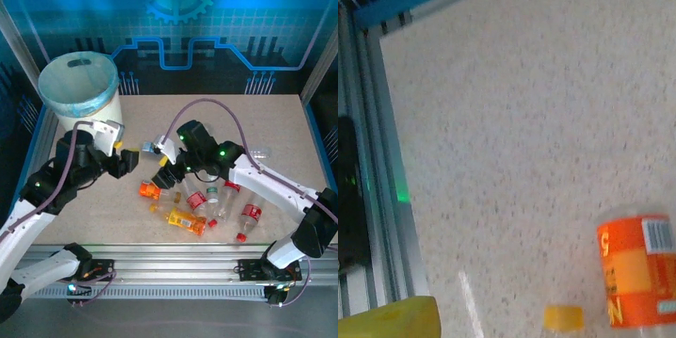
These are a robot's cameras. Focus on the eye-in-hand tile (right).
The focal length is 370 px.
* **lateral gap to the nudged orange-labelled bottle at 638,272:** 5.7 centimeters to the right
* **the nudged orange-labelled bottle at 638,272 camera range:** 25.4 centimeters
